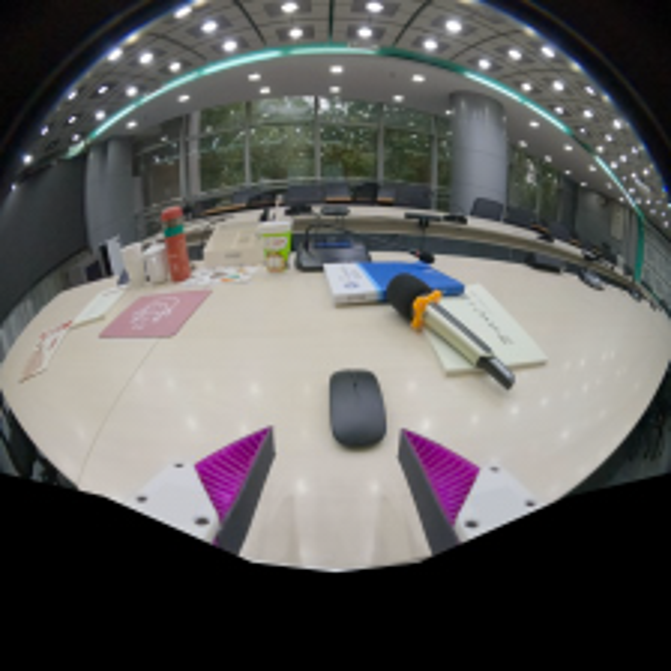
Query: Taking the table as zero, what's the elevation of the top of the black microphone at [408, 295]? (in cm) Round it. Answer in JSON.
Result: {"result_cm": 7}
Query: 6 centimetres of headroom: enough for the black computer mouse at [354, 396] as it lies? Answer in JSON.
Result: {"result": true}
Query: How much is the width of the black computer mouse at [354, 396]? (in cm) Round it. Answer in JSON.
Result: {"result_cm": 5}
